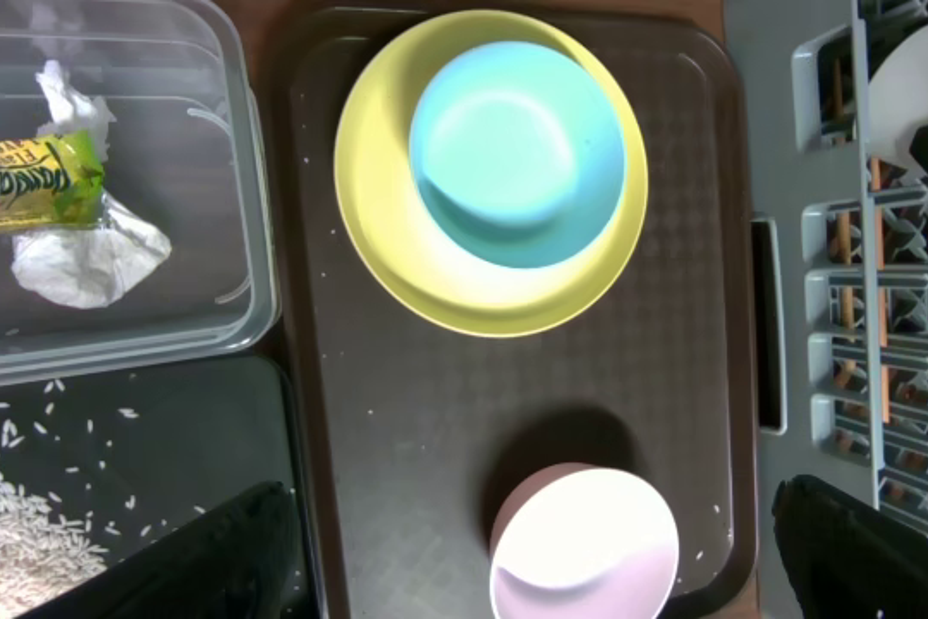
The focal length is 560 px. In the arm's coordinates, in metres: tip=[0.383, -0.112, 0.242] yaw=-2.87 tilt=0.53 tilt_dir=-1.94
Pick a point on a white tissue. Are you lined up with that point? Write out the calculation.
White tissue: pixel (83, 267)
Where the gripper would land: (391, 349)
Error right in the picture ≈ -0.141 m
Error up in the picture ≈ 0.045 m
Picture right, in the arm's axes = (cos(yaw), sin(yaw)) = (cos(-2.87), sin(-2.87)) = (-0.963, -0.268)
Picture up, in the arm's axes = (-sin(yaw), cos(yaw)) = (0.268, -0.963)
Move = error right × picture right + error up × picture up = -0.141 × (-0.963, -0.268) + 0.045 × (0.268, -0.963) = (0.148, -0.006) m
Goal = tip + move = (0.383, -0.112) + (0.148, -0.006) = (0.531, -0.118) m
Distance to move = √(0.148² + (-0.006)²) = 0.148 m
Lined up (within 0.02 m)? 0.148 ≥ 0.02, so no
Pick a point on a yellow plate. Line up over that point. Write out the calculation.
Yellow plate: pixel (480, 298)
Where the gripper would land: (391, 349)
Error right in the picture ≈ 0.051 m
Error up in the picture ≈ 0.030 m
Picture right, in the arm's axes = (cos(yaw), sin(yaw)) = (cos(-2.87), sin(-2.87)) = (-0.963, -0.268)
Picture up, in the arm's axes = (-sin(yaw), cos(yaw)) = (0.268, -0.963)
Move = error right × picture right + error up × picture up = 0.051 × (-0.963, -0.268) + 0.030 × (0.268, -0.963) = (-0.041, -0.043) m
Goal = tip + move = (0.383, -0.112) + (-0.041, -0.043) = (0.342, -0.155) m
Distance to move = √((-0.041)² + (-0.043)²) = 0.059 m
Lined up already (within 0.02 m)? 0.059 ≥ 0.02, so no
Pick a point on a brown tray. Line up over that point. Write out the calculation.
Brown tray: pixel (442, 411)
Where the gripper would land: (391, 349)
Error right in the picture ≈ 0.030 m
Error up in the picture ≈ -0.038 m
Picture right, in the arm's axes = (cos(yaw), sin(yaw)) = (cos(-2.87), sin(-2.87)) = (-0.963, -0.268)
Picture up, in the arm's axes = (-sin(yaw), cos(yaw)) = (0.268, -0.963)
Move = error right × picture right + error up × picture up = 0.030 × (-0.963, -0.268) + (-0.038) × (0.268, -0.963) = (-0.039, 0.029) m
Goal = tip + move = (0.383, -0.112) + (-0.039, 0.029) = (0.344, -0.083) m
Distance to move = √((-0.039)² + 0.029²) = 0.049 m
Lined up already (within 0.02 m)? 0.049 ≥ 0.02, so no
